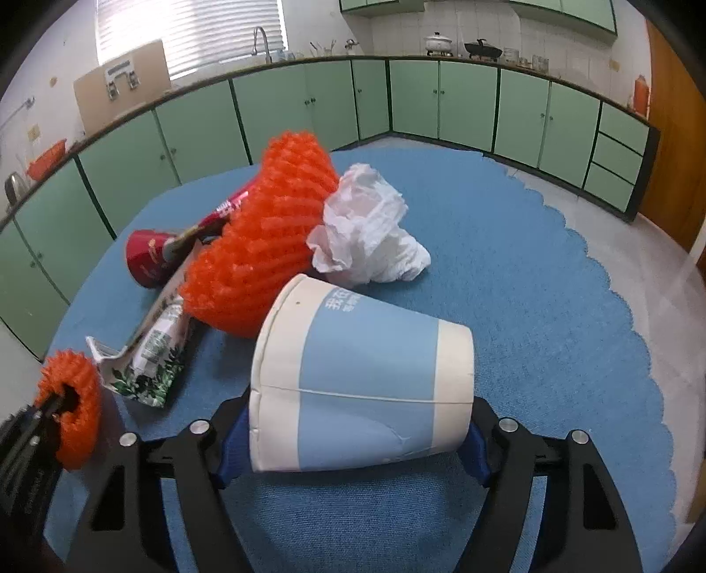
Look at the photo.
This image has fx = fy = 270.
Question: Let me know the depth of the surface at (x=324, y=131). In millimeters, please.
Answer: I'd estimate 1551 mm.

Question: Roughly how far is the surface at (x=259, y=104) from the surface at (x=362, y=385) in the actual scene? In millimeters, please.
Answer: I'd say 1610 mm.

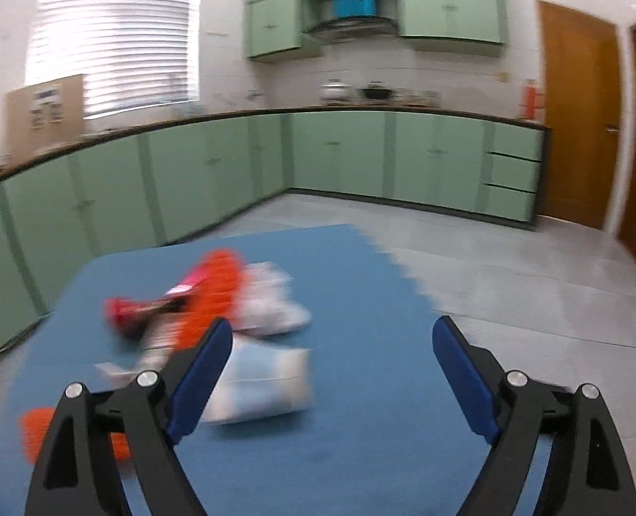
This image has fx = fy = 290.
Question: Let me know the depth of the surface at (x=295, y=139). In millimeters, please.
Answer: I'd estimate 2331 mm.

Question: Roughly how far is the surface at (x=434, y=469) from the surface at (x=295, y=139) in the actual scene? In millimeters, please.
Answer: I'd say 2489 mm.

